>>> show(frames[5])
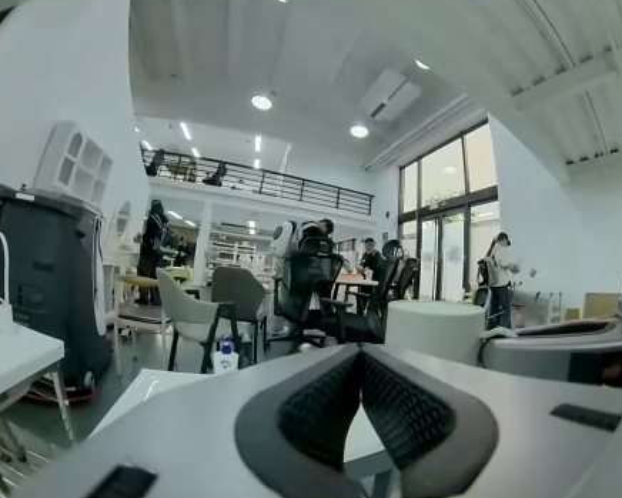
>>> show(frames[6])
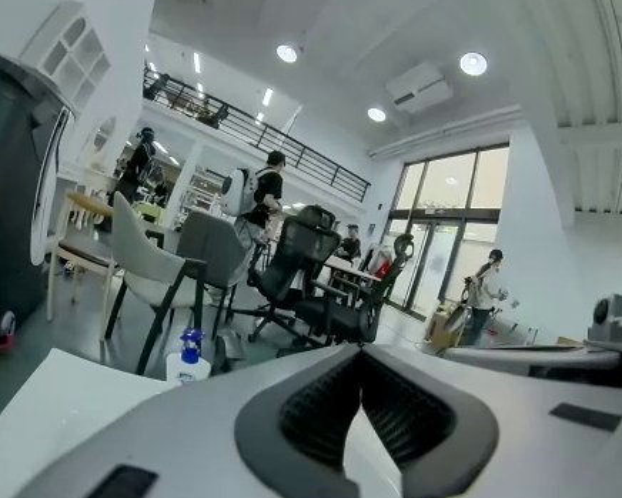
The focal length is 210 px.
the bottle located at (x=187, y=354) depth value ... 0.3 meters
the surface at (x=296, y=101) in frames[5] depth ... 5.6 meters
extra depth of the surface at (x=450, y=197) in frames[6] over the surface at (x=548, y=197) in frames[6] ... 2.1 meters
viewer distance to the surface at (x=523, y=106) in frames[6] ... 0.9 meters
